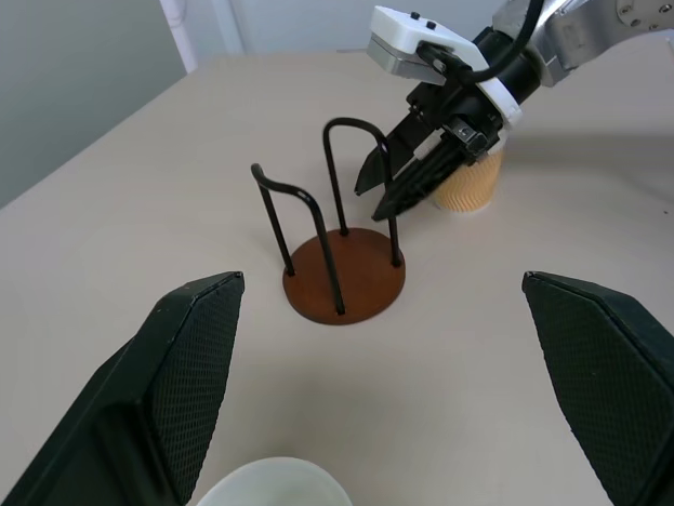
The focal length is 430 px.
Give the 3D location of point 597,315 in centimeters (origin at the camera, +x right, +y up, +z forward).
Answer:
(4.6, -1.1, 7.4)

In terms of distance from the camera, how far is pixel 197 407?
0.243ft

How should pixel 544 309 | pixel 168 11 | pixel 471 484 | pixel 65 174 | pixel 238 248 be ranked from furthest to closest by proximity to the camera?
pixel 168 11 → pixel 65 174 → pixel 238 248 → pixel 471 484 → pixel 544 309

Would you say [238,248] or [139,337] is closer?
[139,337]

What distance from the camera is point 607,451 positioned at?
72 millimetres

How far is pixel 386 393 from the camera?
283mm

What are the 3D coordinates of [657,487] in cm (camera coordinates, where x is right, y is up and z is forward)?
(4.8, -3.5, 6.3)

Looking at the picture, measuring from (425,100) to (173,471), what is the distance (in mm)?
294

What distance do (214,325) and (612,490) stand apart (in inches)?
2.98

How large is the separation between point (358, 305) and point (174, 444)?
0.271 m

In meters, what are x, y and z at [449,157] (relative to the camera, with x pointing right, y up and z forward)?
(0.079, 0.067, 0.299)

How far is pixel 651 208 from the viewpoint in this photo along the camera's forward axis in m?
0.358

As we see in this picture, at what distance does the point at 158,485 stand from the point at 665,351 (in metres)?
0.080

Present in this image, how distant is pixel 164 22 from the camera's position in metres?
0.895

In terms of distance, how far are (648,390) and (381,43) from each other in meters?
0.247

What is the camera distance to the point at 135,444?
60 millimetres

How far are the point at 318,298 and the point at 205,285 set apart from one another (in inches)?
10.21

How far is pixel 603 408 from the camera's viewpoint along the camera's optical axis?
73 millimetres

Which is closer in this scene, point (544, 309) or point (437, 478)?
point (544, 309)

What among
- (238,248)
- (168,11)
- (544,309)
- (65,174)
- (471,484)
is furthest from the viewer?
(168,11)

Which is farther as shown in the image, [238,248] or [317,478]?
[238,248]

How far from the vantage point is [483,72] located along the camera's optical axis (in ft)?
0.857

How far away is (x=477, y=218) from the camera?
385mm
